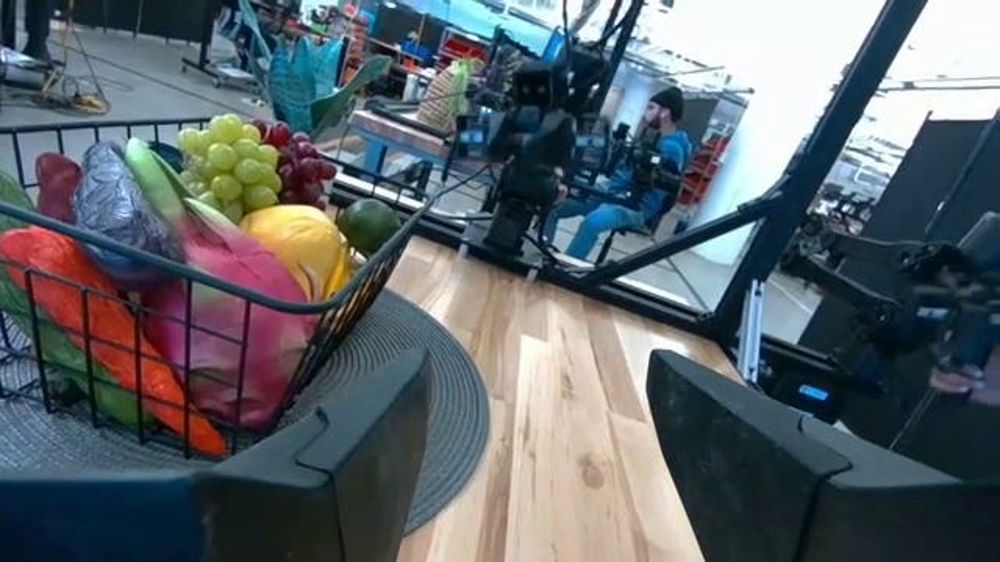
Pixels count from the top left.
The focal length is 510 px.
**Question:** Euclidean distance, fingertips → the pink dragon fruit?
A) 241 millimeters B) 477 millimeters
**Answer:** A

